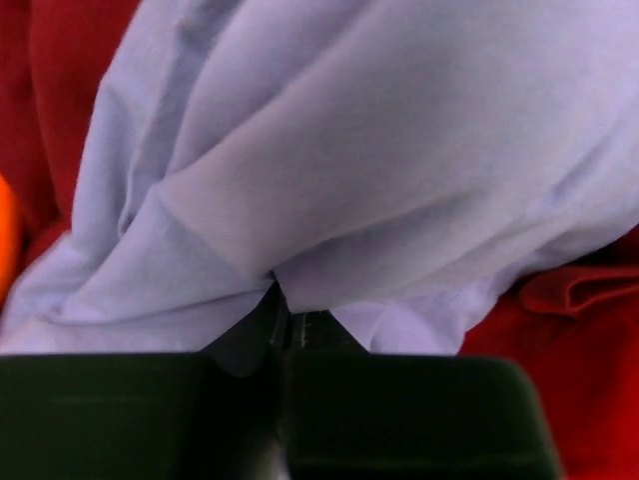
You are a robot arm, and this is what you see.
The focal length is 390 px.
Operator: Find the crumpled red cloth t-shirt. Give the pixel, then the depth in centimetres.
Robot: (569,380), 14.4 cm
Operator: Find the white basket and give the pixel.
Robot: No white basket in view, so I can't say.
